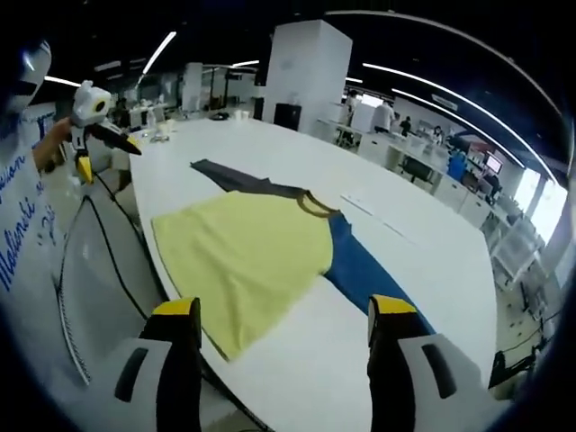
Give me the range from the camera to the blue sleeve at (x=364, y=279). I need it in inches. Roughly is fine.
14 in
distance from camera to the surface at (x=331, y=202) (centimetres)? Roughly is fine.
58 cm
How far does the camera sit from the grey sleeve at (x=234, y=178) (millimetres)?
608 mm
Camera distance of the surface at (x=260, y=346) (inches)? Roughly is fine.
9 in
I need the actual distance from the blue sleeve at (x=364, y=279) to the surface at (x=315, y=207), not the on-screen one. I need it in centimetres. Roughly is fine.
25 cm
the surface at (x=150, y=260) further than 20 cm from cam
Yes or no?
Yes
